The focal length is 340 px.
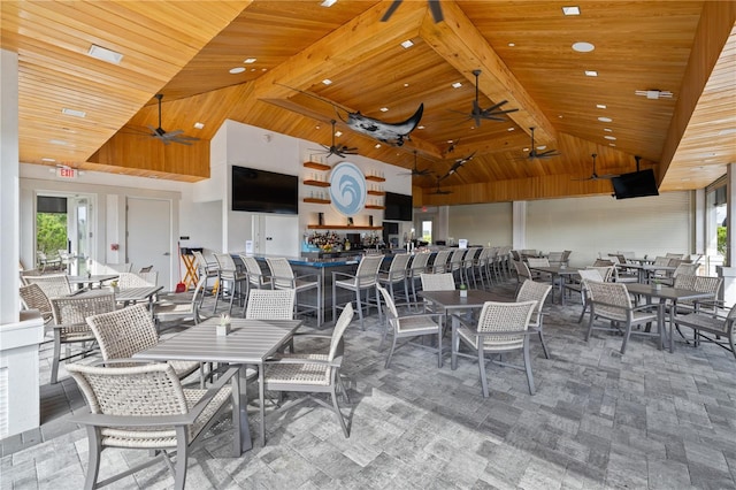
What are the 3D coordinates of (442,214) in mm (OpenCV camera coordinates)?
(3353, -1377, 15305)

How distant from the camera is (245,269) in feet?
20.2

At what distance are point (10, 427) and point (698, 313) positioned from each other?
279 inches

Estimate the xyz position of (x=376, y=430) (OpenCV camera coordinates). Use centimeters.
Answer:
(6, 130, 237)

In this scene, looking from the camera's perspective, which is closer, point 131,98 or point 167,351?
point 167,351

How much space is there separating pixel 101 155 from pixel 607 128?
996cm

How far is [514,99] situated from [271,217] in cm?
610

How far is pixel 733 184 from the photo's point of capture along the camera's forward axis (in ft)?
19.7

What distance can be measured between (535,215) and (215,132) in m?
11.1

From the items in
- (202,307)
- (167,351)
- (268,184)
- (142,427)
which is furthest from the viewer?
(268,184)

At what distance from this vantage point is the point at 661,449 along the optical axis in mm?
2191

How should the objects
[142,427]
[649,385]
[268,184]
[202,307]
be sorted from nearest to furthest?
[142,427] < [649,385] < [202,307] < [268,184]

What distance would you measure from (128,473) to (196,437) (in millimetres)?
343

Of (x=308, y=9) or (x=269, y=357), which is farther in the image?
(x=308, y=9)

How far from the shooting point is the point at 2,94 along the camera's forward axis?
232 cm

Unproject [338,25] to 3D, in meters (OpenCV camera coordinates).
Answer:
(-0.37, -2.75, 4.26)

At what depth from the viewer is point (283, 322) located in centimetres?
274

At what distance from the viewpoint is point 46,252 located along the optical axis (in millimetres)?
7418

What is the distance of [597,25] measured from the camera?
3.21 meters

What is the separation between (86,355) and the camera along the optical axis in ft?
12.4

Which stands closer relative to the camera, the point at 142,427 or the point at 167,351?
the point at 142,427

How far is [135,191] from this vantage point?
757 cm

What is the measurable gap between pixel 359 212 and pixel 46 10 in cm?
848
